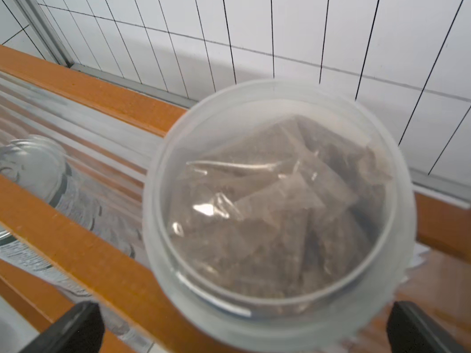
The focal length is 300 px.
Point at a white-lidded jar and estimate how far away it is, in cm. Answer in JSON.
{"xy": [308, 320], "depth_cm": 6.8}
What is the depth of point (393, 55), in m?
0.370
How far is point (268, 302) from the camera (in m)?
0.068
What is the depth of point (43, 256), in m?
0.144
